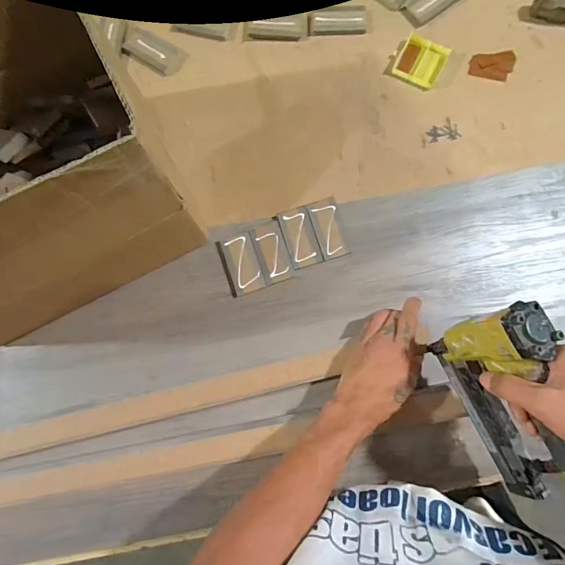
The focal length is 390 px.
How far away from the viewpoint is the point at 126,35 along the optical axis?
1.899ft

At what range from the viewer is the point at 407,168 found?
0.541m

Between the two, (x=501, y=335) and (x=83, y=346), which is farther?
(x=83, y=346)

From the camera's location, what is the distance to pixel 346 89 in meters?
0.575

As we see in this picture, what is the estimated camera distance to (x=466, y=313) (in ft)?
1.636

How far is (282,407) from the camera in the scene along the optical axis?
18.93 inches

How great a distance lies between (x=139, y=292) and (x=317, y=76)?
1.323 ft

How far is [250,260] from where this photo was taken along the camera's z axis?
0.510 m

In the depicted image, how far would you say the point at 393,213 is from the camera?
0.525 m

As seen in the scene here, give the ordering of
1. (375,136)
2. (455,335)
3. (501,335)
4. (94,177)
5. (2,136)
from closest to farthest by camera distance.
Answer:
(94,177)
(501,335)
(455,335)
(2,136)
(375,136)

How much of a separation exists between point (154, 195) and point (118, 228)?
0.065 m

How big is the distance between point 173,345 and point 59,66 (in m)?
0.375

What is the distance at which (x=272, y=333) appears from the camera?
49.7cm

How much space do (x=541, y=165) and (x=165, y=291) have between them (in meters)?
0.543

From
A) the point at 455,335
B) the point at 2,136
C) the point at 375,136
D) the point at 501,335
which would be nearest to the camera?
the point at 501,335

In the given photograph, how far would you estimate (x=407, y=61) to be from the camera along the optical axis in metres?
0.570

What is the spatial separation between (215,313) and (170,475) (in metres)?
0.200

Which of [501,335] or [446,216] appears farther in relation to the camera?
[446,216]

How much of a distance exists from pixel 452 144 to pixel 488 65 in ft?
0.461

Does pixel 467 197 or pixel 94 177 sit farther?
pixel 467 197

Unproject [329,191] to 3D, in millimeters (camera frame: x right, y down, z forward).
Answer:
(63, -122, 527)

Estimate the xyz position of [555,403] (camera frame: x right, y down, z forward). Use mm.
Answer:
(215, 95, 307)

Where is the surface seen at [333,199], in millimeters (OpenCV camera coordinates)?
(69, -111, 523)
